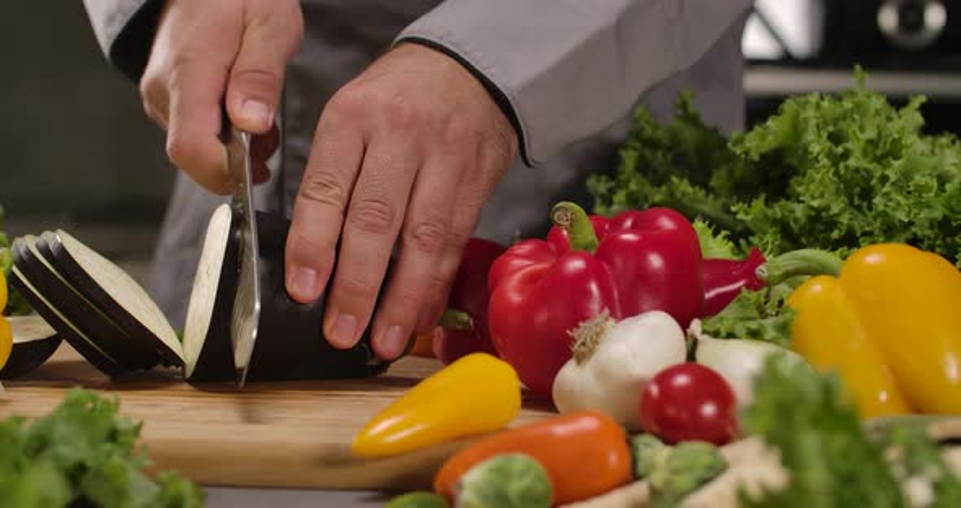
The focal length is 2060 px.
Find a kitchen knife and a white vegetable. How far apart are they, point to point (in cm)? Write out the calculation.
Kitchen knife: pixel (248, 249), depth ≈ 111.0 cm
White vegetable: pixel (618, 363), depth ≈ 101.5 cm
Offset across the image ≈ 20.1 cm
Depth offset = 111.0 - 101.5 = 9.5 cm
Total distance = √(offset across the image² + depth offset²) = √(20.1² + 9.5²) = 22.2 cm
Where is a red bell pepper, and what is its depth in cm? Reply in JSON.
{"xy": [590, 282], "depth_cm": 110.9}
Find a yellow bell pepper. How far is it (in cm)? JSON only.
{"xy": [445, 407], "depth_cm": 100.4}
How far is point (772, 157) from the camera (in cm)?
135.2
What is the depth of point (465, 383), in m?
1.008
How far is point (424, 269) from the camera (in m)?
1.167
